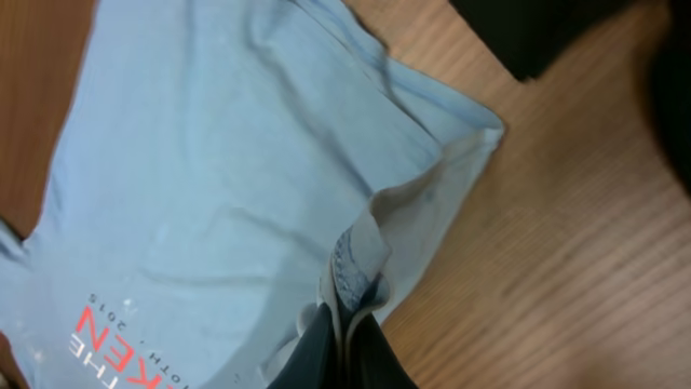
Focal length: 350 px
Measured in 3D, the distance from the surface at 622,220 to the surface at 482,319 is 0.11m.
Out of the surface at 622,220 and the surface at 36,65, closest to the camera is the surface at 622,220.
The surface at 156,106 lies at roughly 0.30m from the camera.
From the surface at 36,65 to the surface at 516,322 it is 0.49m.
